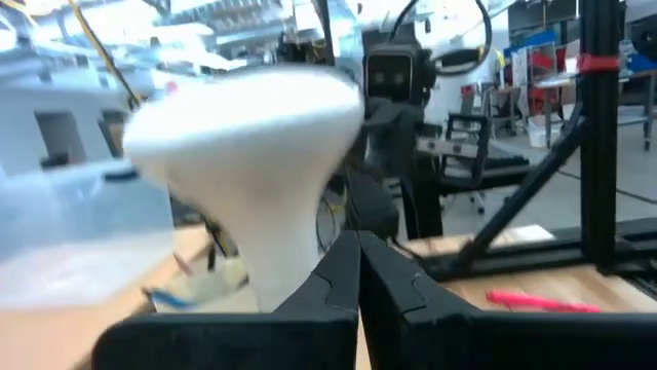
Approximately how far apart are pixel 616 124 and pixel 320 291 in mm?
595

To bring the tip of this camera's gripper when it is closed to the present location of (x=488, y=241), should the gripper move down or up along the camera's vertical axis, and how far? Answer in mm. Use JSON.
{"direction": "down", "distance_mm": 68}

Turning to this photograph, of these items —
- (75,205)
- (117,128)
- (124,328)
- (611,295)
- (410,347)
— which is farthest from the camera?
(117,128)

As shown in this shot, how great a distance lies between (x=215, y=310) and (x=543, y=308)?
0.43m

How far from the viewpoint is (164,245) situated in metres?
0.82

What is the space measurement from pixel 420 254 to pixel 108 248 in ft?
2.09

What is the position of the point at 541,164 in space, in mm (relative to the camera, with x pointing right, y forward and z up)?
(321, 503, 33)

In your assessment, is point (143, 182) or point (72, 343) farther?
point (143, 182)

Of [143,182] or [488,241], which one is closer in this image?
[488,241]

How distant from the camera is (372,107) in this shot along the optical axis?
0.29 m

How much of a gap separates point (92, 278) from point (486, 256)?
752mm

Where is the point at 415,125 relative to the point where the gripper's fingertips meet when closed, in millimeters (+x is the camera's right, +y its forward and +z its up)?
(58, 161, 69)

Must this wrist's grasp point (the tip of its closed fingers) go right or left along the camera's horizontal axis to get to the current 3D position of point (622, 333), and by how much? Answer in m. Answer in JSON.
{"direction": "right", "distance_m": 0.022}

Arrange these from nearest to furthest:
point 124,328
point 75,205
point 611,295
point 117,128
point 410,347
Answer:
point 124,328
point 410,347
point 611,295
point 75,205
point 117,128

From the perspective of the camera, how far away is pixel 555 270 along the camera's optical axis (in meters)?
0.52

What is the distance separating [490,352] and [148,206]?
85.1cm

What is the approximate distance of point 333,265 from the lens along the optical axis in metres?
0.08

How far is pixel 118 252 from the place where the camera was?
70.8 centimetres

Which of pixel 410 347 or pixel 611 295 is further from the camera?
pixel 611 295

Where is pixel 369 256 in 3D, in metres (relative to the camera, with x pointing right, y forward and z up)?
(0.010, 0.085, -0.018)

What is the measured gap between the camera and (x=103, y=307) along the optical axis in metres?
0.63

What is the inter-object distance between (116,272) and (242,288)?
0.43 metres

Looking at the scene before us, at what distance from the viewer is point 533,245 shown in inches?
22.47

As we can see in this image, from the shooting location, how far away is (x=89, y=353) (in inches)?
19.93

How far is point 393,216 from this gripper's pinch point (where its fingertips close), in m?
0.44

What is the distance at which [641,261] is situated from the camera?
19.87 inches

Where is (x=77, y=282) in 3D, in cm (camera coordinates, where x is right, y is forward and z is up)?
(-50.2, 65.0, -18.8)
